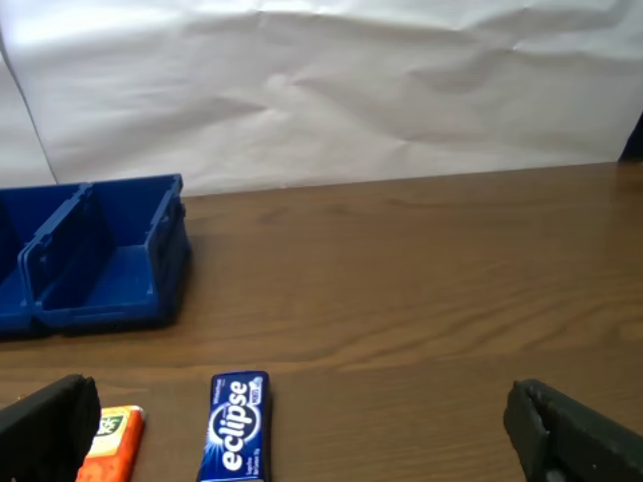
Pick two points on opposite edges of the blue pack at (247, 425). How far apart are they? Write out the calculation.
Real size: about 3.6 cm
Edges: (208, 425), (269, 425)
Apparent size = 269 - 208 = 61 px
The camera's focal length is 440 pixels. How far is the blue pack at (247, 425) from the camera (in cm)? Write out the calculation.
Distance = focal length * real size / apparent size = 440 * 3.6 / 61 = 26.0 cm
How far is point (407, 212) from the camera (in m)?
0.545
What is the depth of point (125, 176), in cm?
58.9
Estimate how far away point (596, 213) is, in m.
0.518
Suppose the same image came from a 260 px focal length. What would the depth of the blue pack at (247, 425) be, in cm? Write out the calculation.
Distance = focal length * real size / apparent size = 260 * 3.6 / 61 = 15.3 cm
